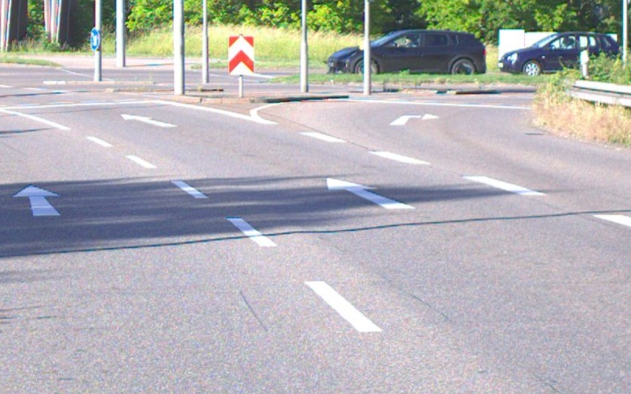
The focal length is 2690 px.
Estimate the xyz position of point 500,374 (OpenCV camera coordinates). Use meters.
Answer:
(0.83, 0.79, 12.22)

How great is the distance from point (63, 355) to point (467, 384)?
2169 mm

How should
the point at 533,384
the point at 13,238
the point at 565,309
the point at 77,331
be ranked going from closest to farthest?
the point at 533,384 → the point at 77,331 → the point at 565,309 → the point at 13,238

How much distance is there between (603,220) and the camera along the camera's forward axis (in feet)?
72.0

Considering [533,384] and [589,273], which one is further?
[589,273]

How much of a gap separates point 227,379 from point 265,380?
178 mm

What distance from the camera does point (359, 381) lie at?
39.2 ft

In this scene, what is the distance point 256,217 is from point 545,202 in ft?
10.2

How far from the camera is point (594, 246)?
19.4 m

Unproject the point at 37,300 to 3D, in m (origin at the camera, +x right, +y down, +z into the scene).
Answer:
(-1.62, 0.61, 15.70)

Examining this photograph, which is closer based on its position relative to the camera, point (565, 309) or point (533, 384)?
point (533, 384)

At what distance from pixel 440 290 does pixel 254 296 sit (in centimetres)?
113

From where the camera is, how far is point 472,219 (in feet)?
72.8

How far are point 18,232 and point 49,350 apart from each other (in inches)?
310

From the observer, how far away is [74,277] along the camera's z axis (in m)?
17.3

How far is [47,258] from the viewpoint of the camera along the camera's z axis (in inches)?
731

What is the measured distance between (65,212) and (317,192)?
11.3 feet

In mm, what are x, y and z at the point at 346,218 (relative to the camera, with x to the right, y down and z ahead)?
(253, 176, 22386)

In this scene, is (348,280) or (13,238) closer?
(348,280)

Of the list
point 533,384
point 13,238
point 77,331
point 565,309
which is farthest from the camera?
point 13,238

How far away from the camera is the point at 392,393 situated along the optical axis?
456 inches

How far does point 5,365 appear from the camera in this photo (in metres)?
12.5

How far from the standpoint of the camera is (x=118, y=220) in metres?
22.2
